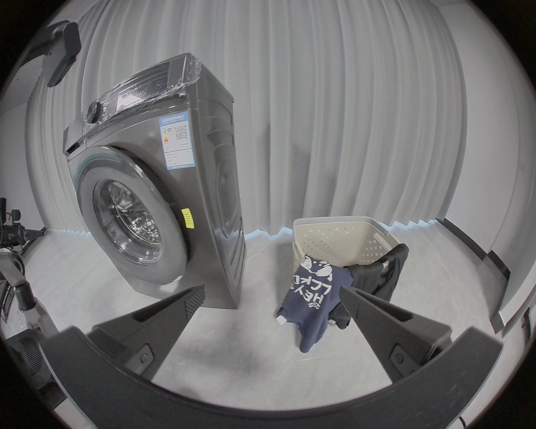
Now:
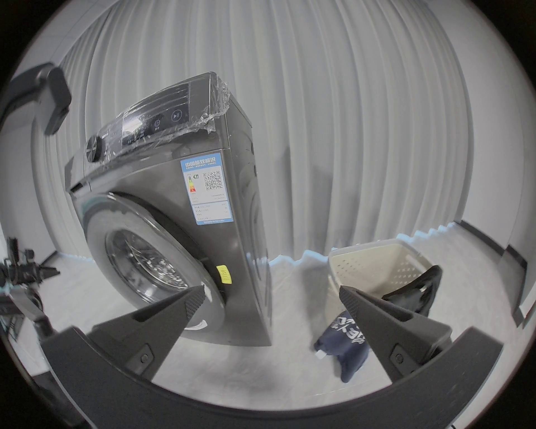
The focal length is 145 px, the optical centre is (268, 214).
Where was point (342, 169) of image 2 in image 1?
[321, 150]
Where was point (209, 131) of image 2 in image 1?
[181, 95]
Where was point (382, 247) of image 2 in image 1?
[350, 223]
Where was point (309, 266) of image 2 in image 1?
[284, 242]
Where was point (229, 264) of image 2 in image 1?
[191, 207]
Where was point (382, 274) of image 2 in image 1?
[351, 252]
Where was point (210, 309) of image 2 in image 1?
[174, 252]
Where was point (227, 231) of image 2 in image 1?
[190, 175]
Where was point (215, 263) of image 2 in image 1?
[180, 207]
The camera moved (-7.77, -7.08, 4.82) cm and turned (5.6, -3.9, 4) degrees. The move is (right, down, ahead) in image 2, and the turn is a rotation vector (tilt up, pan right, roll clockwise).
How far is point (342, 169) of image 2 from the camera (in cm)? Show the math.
In image 1: (321, 150)
Lens distortion: too large to triangulate
Estimated depth: about 78.0 cm
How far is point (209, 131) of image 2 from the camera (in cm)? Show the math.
In image 1: (181, 95)
Lens distortion: too large to triangulate
Estimated depth: about 17.5 cm
